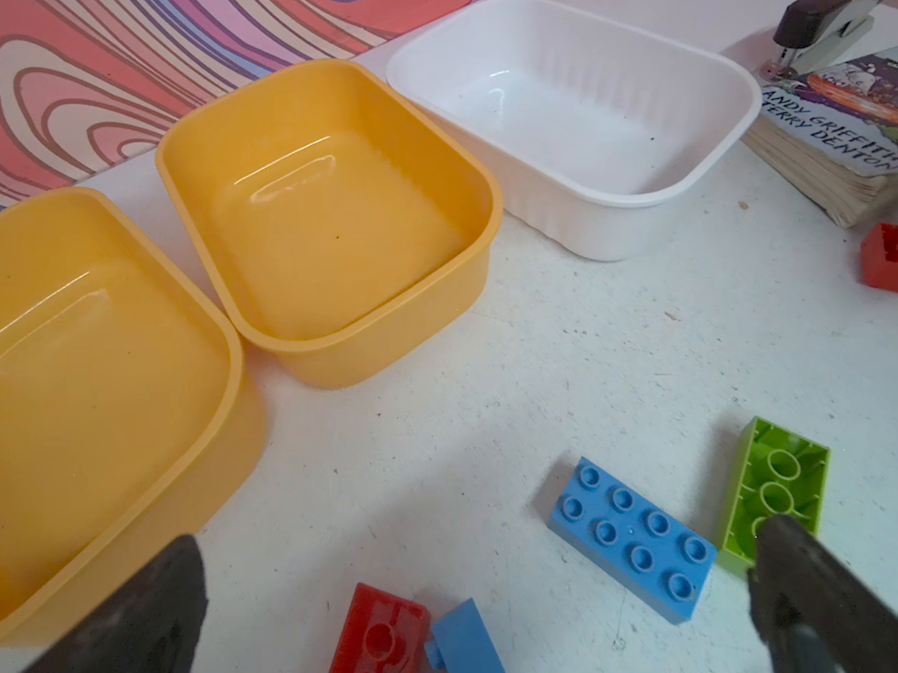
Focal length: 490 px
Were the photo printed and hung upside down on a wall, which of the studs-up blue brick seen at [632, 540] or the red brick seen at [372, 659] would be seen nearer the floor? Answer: the studs-up blue brick
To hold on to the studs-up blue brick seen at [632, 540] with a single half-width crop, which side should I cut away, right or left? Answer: left
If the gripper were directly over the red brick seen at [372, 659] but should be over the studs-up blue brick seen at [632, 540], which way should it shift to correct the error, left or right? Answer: right
